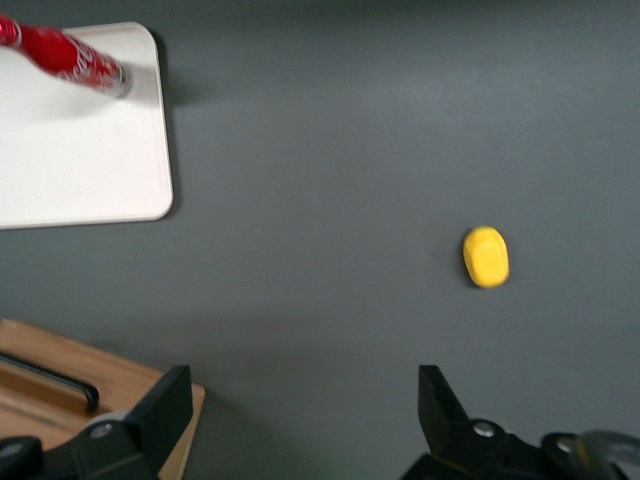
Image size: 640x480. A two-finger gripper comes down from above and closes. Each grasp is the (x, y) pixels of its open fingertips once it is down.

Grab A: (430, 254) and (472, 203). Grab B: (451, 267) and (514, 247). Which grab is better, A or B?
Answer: B

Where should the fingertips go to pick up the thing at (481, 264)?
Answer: [[456, 263], [508, 247]]

